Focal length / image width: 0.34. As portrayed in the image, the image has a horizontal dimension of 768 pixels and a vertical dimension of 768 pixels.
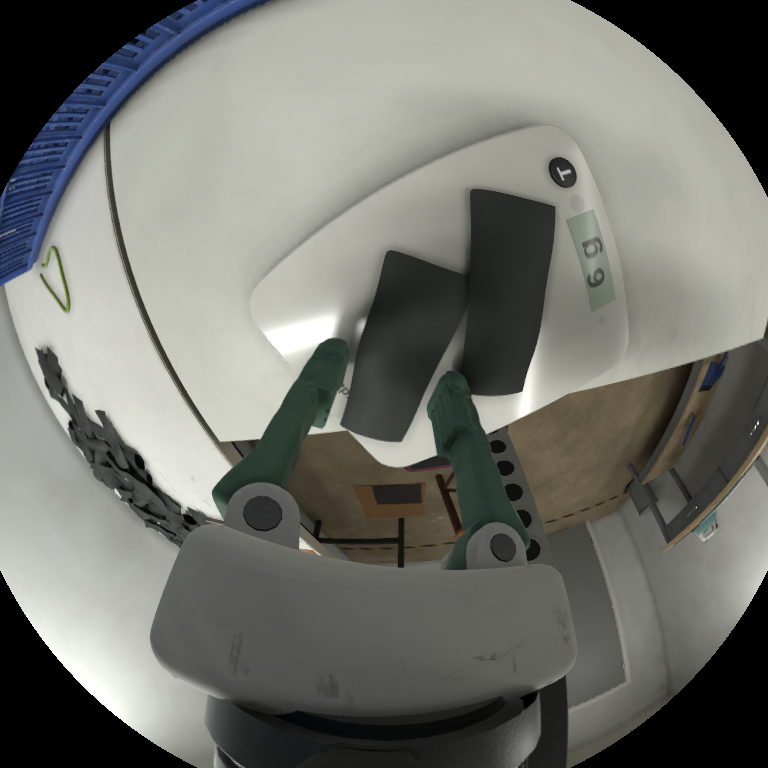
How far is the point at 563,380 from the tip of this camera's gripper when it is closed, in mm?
121

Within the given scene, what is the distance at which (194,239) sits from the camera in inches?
4.77

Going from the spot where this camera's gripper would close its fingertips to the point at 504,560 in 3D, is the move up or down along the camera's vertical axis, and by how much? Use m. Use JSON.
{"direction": "down", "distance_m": 0.050}

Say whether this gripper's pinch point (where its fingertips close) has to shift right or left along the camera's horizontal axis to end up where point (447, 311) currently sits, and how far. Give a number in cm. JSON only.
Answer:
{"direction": "right", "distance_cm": 2.9}

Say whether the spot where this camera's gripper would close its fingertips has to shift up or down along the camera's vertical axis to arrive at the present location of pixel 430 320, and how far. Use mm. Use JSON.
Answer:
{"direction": "up", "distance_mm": 30}

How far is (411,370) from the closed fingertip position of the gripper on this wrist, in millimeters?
15

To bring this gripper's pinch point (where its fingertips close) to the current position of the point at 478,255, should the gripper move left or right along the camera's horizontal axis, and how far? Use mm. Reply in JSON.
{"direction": "right", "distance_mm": 42}

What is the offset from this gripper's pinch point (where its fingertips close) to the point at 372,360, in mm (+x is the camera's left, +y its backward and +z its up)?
(10, -4, 11)

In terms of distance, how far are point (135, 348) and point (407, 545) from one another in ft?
8.002

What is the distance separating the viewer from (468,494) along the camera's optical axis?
0.278 feet

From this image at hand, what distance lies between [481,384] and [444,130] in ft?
0.486

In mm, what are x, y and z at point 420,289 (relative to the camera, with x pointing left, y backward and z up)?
(-18, -119, 46)

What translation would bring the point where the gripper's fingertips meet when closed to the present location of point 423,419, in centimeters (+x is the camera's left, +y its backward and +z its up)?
(-2.3, -3.5, -2.6)

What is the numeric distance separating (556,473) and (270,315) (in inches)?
74.40

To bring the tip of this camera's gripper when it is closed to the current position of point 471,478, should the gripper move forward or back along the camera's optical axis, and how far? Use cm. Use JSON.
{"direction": "back", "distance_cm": 4.9}

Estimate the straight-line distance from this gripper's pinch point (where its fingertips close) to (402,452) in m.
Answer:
0.077

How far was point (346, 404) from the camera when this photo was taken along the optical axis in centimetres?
15.9

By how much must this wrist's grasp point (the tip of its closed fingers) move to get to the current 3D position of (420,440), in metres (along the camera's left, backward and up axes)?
(-0.023, -0.046, -0.043)

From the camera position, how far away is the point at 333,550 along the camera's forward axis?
206.0cm

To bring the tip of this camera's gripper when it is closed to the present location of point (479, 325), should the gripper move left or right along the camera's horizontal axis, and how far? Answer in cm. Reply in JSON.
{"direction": "right", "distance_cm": 4.6}
